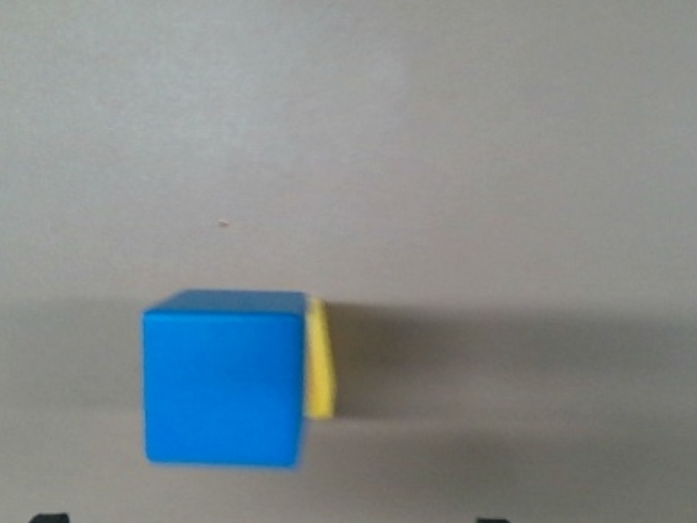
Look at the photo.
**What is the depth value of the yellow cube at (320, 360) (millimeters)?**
~319mm

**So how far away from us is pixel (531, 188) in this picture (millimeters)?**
~349mm

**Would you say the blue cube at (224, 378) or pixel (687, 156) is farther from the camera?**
Pixel (687, 156)

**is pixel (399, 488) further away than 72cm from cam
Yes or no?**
No

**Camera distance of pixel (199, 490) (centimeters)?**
~36.6cm

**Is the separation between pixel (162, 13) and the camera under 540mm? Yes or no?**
Yes

